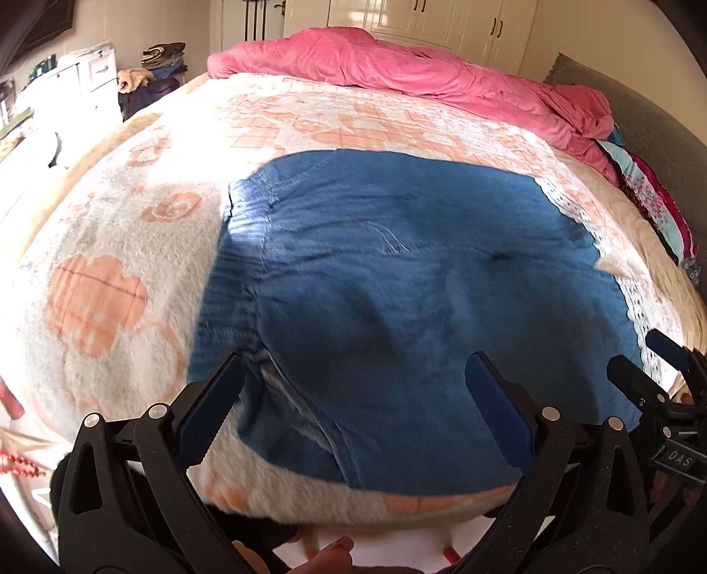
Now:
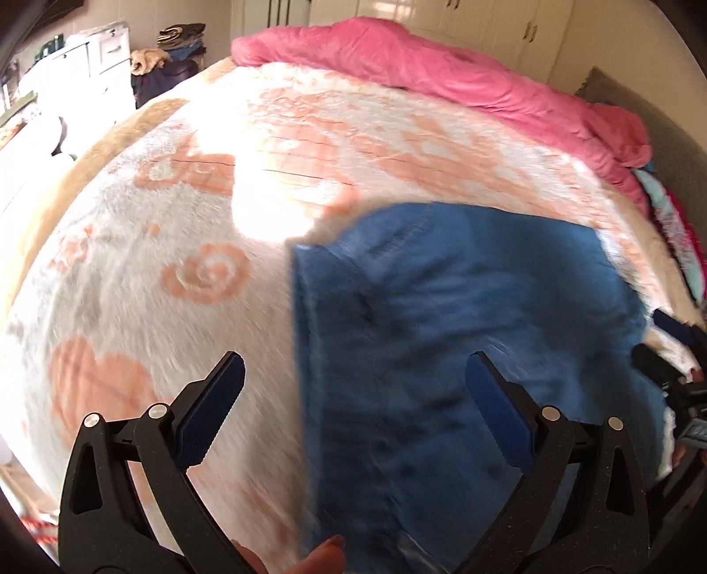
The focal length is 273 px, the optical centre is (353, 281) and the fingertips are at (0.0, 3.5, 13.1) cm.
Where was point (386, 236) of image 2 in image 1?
[294, 169]
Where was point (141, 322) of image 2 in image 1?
[123, 236]
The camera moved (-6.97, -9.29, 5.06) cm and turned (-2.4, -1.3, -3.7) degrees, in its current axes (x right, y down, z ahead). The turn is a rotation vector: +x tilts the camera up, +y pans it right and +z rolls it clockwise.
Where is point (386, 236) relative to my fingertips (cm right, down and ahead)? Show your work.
Same point in image 1: (294, 169)
Lens distortion: too large to triangulate
Depth ≈ 19.6 cm
Right of the camera = (x − centre x) × depth ÷ focal length = (386 − 353) × 19.6 ÷ 273 = 2.4 cm
Down from the camera = (y − centre y) × depth ÷ focal length = (236 − 281) × 19.6 ÷ 273 = -3.2 cm
Offset = (right, down, depth) − fingertips = (2.4, -3.2, 19.6) − (0.0, 3.5, 13.1) = (2.4, -6.7, 6.5) cm
Between the fingers? no
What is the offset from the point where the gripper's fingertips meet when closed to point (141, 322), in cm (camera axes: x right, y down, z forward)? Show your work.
Same point in image 1: (123, 236)
Lens distortion: too large to triangulate
Depth ≈ 14.4 cm
Right of the camera ≈ -14.6 cm
Down from the camera ≈ 2.8 cm
Offset = (right, down, depth) − fingertips = (-14.6, 2.8, 14.4) − (0.0, 3.5, 13.1) = (-14.6, -0.7, 1.3) cm
Between the fingers? no
